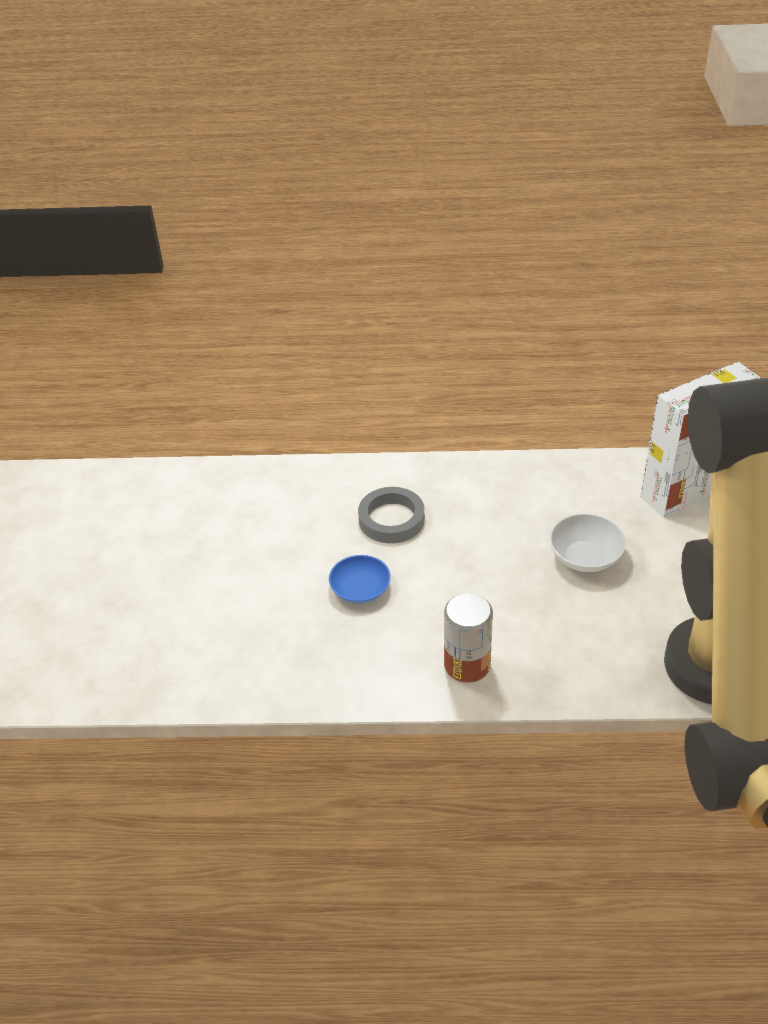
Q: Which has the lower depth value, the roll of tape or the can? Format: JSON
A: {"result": "can"}
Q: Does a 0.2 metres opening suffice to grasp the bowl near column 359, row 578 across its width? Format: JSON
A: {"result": true}
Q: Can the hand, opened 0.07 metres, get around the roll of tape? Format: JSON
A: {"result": false}
